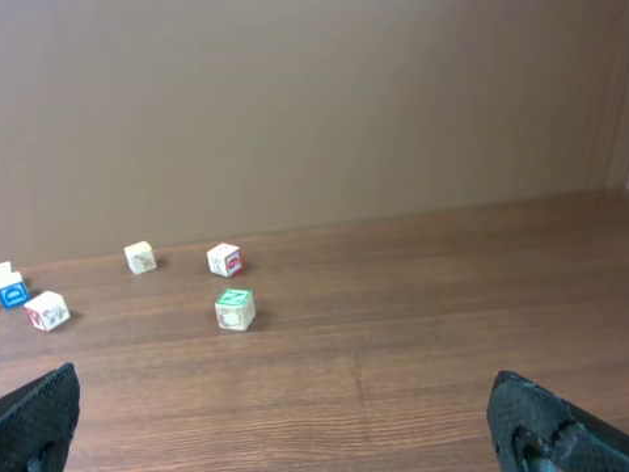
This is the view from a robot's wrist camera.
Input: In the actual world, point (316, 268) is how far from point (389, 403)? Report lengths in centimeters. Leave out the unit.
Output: 22.2
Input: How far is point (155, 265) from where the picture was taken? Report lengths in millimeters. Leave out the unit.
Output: 562
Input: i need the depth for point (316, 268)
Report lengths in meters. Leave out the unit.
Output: 0.525
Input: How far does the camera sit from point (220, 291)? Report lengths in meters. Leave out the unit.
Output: 0.491
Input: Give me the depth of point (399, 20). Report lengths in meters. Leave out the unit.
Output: 0.539
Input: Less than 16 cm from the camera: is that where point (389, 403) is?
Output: No.
